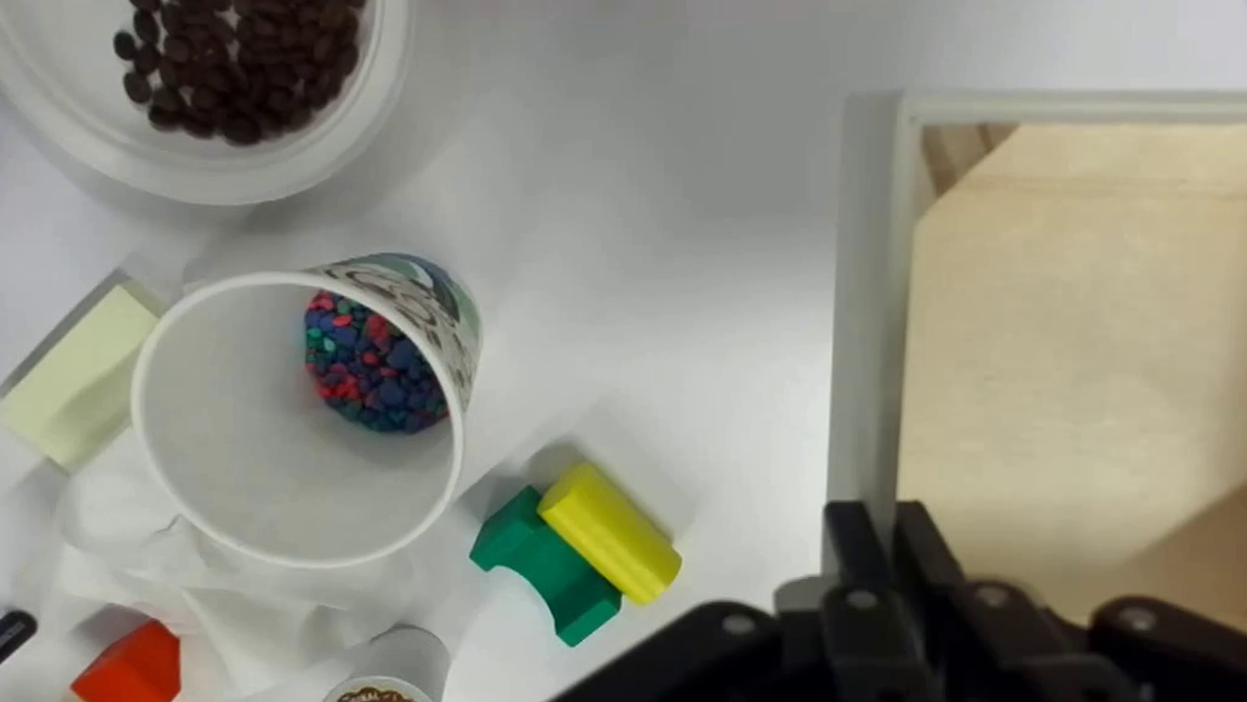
<question>Which way in the image would the green block @ 521,547 need to slide to cover the paper cup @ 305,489, right or left?</question>
<answer>left</answer>
<question>Suppose the green block @ 521,547 is moved to where the paper cup now sits. Which way does it go in the image, left or right?</question>
<answer>left</answer>
